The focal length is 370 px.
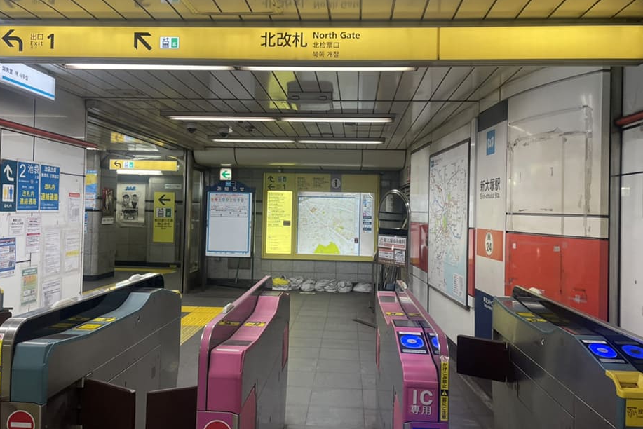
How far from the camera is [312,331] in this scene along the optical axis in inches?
211

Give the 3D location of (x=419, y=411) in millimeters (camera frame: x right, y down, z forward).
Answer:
(421, 848, 1577)

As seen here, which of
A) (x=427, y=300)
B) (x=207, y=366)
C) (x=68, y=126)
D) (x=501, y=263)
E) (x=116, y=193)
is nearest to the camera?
(x=207, y=366)

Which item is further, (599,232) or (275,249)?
(275,249)

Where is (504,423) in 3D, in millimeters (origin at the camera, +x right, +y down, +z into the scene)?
(1316, 1502, 2644)

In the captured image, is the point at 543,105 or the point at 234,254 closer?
the point at 543,105

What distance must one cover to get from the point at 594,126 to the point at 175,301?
3.39 meters

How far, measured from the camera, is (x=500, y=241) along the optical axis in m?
3.45

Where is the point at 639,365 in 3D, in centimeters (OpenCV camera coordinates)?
(133, 63, 154)

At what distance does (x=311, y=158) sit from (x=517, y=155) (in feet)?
15.0

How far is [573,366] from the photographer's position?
1743 mm

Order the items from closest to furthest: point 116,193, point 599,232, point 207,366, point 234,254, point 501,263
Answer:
point 207,366 < point 599,232 < point 501,263 < point 234,254 < point 116,193

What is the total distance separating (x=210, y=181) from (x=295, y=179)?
2.00 m

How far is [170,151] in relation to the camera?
793 centimetres

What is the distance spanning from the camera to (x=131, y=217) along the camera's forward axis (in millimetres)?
11084

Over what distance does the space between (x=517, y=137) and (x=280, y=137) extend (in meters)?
4.01

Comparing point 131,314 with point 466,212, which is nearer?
point 131,314

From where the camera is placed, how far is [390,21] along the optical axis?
7.83 feet

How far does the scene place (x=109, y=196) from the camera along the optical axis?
9219mm

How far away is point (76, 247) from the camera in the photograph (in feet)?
13.9

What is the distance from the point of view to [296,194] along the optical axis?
846cm

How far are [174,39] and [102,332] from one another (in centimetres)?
177

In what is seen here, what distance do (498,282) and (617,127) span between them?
1586 millimetres
